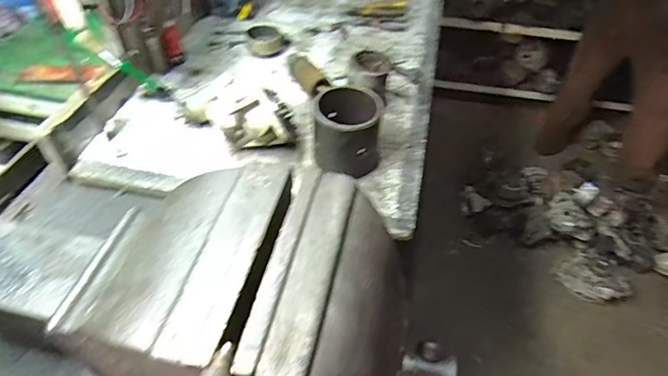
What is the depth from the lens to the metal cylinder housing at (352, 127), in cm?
74.7
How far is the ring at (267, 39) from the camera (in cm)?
99.0
